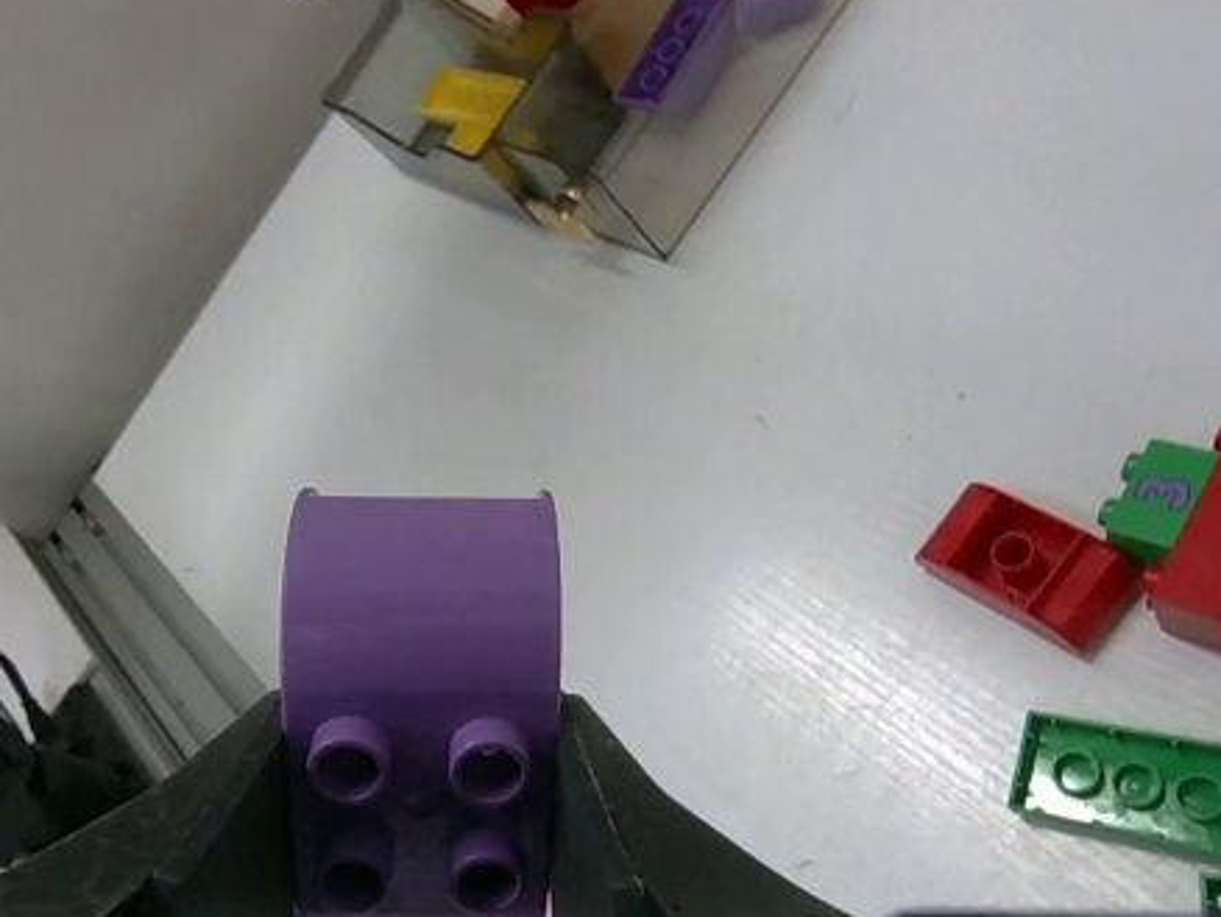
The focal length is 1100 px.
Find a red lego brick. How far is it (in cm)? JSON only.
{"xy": [1004, 550], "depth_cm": 35.2}
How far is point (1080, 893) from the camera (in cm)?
32.2
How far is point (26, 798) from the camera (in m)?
0.524
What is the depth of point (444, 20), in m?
0.621
